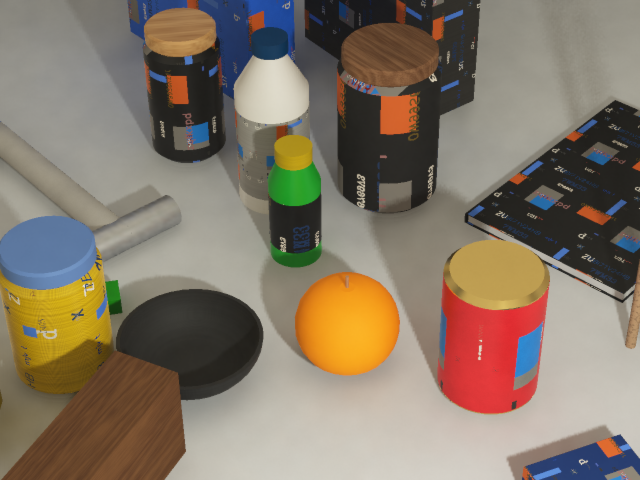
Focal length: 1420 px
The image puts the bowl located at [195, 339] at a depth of 109.4 centimetres.
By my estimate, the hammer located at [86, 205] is 119.3 centimetres from the camera.
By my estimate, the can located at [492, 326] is 97.5 centimetres from the camera.
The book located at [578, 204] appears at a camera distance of 121.1 centimetres.
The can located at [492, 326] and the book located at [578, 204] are 27.2 centimetres apart.
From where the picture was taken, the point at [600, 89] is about 136.8 centimetres away.
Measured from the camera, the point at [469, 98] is 134.8 centimetres away.
